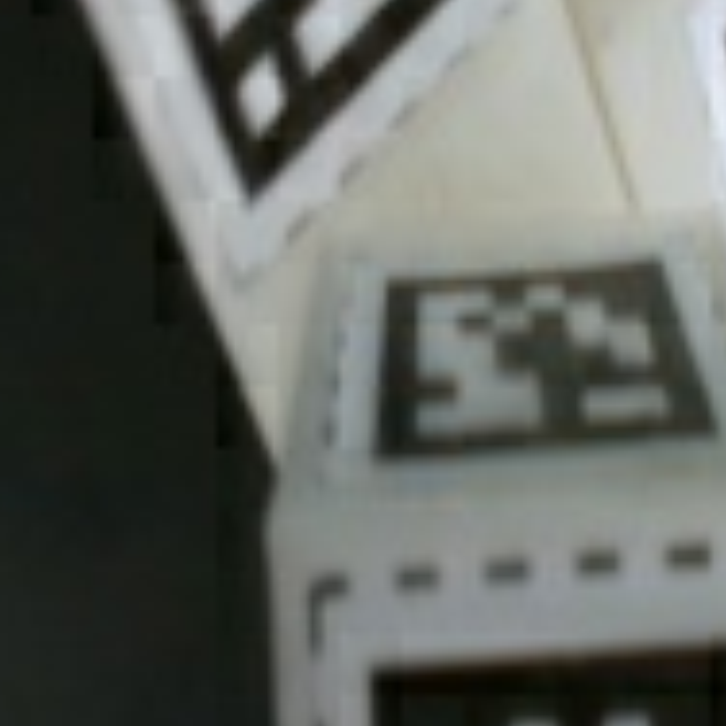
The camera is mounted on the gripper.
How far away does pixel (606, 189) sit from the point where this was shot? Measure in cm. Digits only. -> 10.4
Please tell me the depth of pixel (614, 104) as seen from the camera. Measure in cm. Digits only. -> 10.2
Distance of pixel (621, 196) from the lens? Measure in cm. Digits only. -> 10.4
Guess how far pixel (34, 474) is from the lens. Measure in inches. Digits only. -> 8.1
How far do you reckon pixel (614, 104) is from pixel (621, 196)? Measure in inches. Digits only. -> 0.2
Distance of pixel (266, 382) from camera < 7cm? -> no
